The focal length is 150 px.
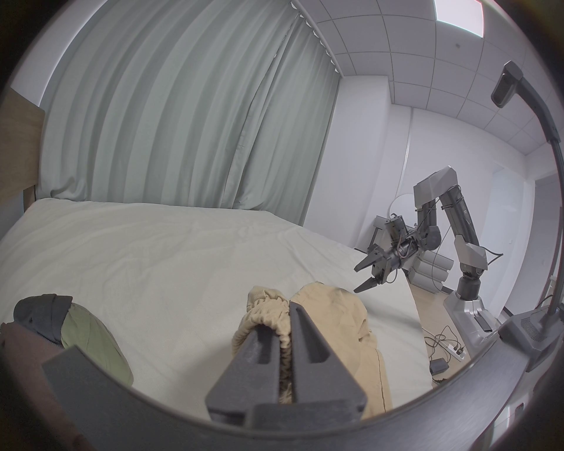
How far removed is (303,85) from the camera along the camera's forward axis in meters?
1.353

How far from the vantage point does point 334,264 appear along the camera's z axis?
704 millimetres

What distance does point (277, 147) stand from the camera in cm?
147.4

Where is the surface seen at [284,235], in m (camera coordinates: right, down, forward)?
(0.019, 0.062, 0.965)

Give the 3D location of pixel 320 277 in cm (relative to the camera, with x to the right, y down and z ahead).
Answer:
(14.0, 19.1, 53.4)

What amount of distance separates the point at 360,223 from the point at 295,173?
129.4cm

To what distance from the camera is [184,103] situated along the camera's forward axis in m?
0.714

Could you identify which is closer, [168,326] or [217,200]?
[168,326]

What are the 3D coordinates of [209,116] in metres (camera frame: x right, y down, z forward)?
(-0.520, -0.779, 0.879)

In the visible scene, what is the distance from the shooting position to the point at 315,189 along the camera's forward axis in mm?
2176

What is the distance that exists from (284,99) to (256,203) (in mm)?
1124

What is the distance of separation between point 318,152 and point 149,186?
6.602 ft

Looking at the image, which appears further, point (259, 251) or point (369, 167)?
point (369, 167)

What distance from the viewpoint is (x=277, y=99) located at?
1218mm

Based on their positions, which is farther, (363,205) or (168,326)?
(363,205)

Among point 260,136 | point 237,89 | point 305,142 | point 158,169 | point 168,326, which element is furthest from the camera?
point 305,142

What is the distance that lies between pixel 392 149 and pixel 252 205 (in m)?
2.541

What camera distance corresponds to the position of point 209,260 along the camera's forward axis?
45.4 centimetres

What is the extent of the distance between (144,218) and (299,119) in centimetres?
176.3

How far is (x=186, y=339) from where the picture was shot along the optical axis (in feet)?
0.631

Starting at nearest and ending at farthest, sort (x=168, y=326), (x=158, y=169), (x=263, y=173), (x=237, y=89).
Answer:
1. (x=168, y=326)
2. (x=158, y=169)
3. (x=237, y=89)
4. (x=263, y=173)

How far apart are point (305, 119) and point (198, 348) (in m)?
2.102

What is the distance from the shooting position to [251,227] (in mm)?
941
